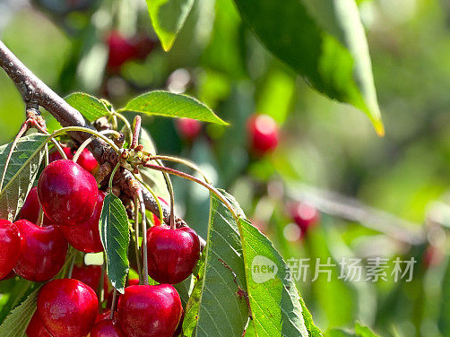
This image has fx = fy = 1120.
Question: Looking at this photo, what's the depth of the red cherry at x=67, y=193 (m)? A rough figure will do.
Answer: 0.37m

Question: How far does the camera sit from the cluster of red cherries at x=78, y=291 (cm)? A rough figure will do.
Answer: 39cm

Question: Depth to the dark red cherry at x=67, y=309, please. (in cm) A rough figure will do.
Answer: 39cm

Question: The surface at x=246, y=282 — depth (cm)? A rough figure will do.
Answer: 39cm

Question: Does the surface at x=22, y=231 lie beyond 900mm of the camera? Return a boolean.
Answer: false

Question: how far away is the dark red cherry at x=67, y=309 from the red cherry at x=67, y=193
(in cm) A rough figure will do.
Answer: 4cm

